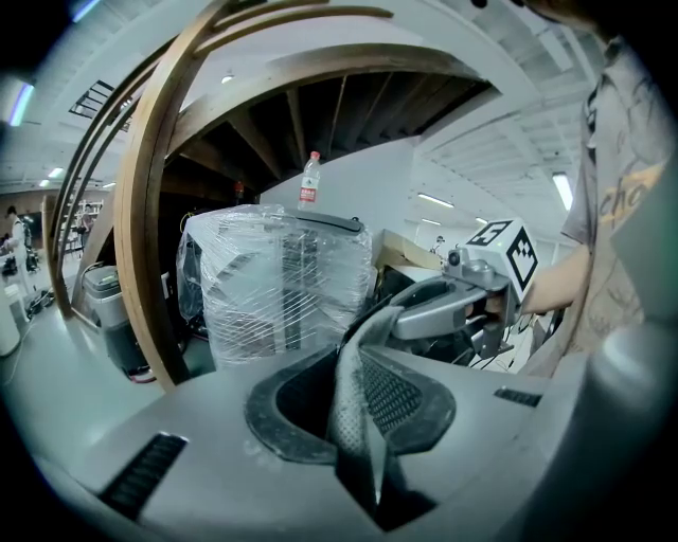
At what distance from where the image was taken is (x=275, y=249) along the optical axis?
1.457ft

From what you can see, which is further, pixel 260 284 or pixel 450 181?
pixel 450 181

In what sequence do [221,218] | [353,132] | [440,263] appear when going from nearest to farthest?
1. [221,218]
2. [353,132]
3. [440,263]

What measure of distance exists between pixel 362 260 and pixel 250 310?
415 millimetres

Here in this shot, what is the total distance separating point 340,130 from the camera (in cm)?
115.9

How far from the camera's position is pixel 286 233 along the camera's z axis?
1.460ft

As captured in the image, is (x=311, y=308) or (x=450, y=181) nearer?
(x=311, y=308)

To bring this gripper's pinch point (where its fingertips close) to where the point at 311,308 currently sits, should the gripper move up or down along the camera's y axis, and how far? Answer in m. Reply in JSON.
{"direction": "down", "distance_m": 0.076}

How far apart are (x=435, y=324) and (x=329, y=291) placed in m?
0.418

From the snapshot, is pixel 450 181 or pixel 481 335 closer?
pixel 481 335

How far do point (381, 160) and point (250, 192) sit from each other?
5.017ft

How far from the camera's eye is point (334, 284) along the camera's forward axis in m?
0.531

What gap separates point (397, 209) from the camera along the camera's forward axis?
1.915m

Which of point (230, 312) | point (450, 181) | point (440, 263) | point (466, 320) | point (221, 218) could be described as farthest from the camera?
point (450, 181)

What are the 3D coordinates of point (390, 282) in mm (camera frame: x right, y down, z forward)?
(339, 86, 1076)

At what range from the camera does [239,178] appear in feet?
3.313

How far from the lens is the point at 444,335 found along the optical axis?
0.441ft

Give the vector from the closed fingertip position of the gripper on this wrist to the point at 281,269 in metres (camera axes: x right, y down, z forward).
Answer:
(-0.187, -0.055, 0.350)

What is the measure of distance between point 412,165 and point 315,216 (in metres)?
1.993

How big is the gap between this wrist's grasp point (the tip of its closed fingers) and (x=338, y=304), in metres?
0.451

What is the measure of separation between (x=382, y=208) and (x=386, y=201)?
0.090 meters

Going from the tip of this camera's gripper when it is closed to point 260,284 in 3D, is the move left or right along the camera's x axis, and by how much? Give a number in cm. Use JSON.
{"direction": "left", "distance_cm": 25.3}

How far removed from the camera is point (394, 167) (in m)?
1.725

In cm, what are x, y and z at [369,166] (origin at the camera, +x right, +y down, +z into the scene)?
(32.8, -121.4, 167.5)

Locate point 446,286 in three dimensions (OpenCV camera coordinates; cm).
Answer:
(12.9, 2.0, 17.6)

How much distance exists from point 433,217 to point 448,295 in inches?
204.21

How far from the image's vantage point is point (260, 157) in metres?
0.873
